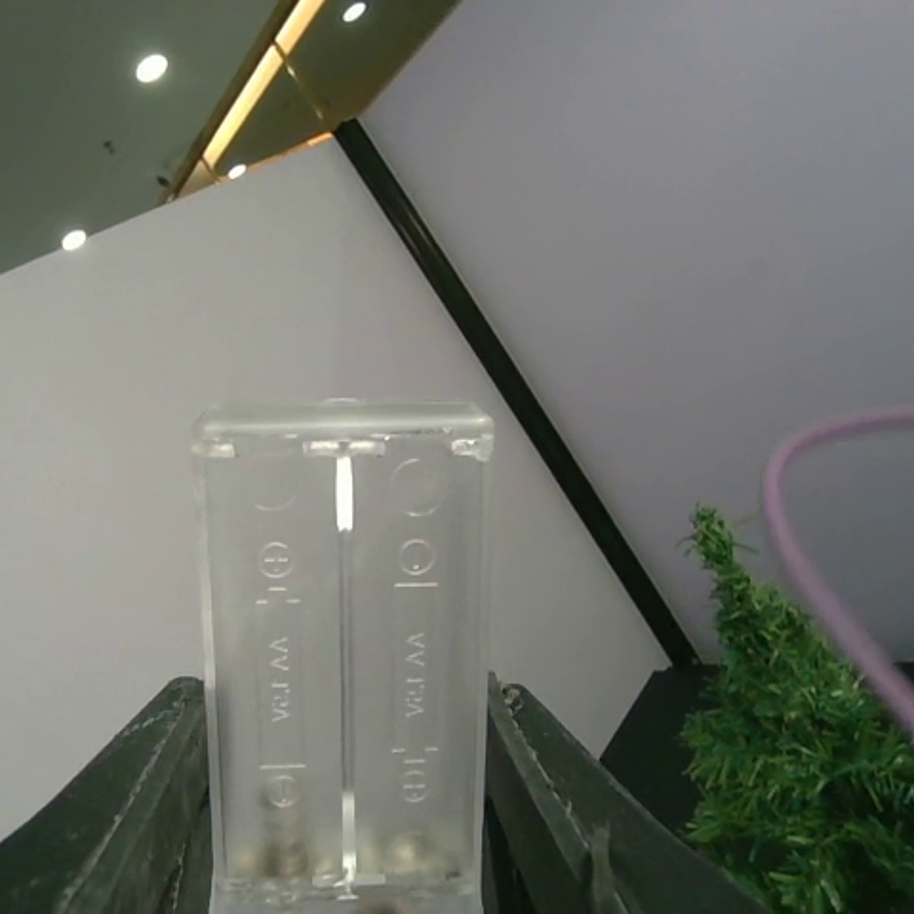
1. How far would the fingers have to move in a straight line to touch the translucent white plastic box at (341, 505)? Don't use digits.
Three centimetres.
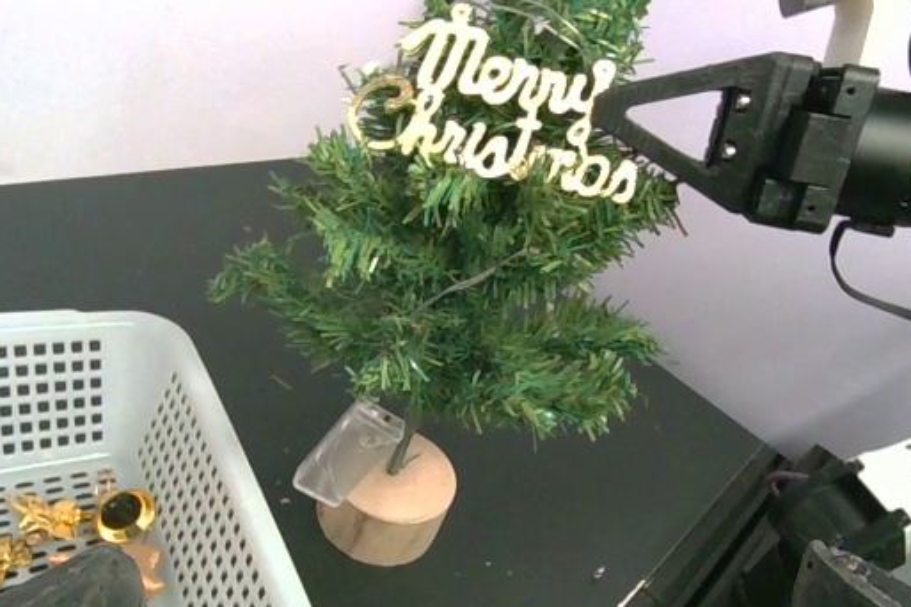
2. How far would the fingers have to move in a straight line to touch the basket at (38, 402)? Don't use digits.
Forty-five centimetres.
